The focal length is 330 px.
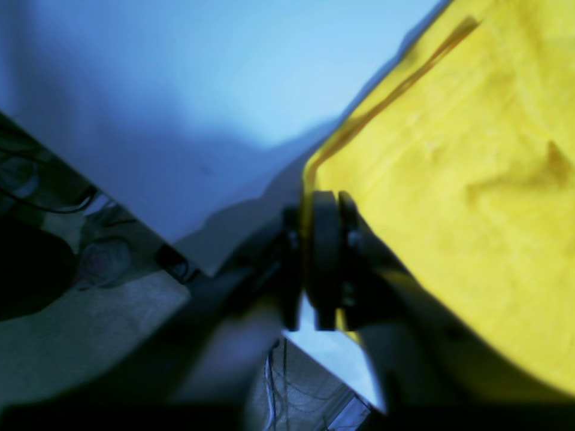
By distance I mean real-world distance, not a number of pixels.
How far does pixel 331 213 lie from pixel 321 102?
2.86 inches

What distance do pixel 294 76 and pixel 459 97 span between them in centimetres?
7.7

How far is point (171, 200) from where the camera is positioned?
0.481 ft

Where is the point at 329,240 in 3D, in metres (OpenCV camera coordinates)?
(0.012, 0.007, 0.091)

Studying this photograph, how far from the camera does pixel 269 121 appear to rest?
147 millimetres

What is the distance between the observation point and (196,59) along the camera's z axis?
149mm

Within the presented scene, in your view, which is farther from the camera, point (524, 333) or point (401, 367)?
point (524, 333)

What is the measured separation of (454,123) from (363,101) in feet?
0.145

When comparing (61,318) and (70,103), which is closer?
(70,103)

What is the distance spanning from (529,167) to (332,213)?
0.375ft

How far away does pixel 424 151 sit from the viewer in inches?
5.73

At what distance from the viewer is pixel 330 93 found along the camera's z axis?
148 mm

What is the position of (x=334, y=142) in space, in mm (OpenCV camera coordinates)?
(22, -33, 146)

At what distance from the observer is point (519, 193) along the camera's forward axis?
14.3cm

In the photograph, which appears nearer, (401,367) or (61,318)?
(401,367)

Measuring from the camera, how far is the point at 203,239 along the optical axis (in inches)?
5.75

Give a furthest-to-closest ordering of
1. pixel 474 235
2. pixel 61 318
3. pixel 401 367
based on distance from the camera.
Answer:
1. pixel 61 318
2. pixel 474 235
3. pixel 401 367

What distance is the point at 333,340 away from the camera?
146mm

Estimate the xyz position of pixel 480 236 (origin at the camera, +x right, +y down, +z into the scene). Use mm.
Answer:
(89, 10, 142)

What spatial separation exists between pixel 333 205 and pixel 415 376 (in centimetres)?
5.2

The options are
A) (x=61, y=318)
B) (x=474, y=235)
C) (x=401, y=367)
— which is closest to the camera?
(x=401, y=367)

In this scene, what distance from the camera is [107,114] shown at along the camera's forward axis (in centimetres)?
14.8

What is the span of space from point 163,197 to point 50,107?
0.203 ft
